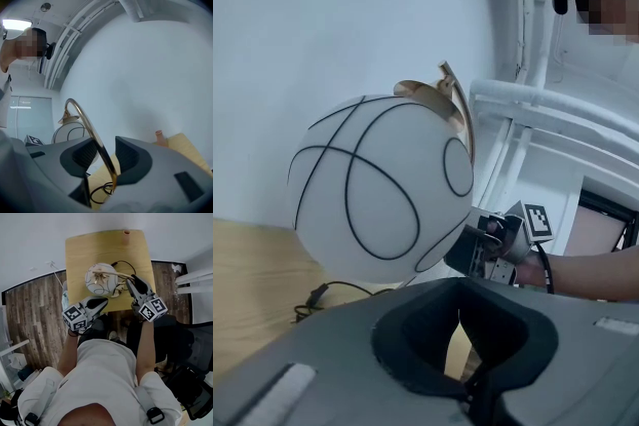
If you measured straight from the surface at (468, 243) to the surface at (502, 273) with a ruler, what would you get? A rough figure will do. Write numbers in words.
seven centimetres
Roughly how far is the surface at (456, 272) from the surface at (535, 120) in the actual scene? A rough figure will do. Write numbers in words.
one hundred thirty-eight centimetres
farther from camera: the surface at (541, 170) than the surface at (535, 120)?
yes
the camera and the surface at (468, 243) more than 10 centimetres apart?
yes
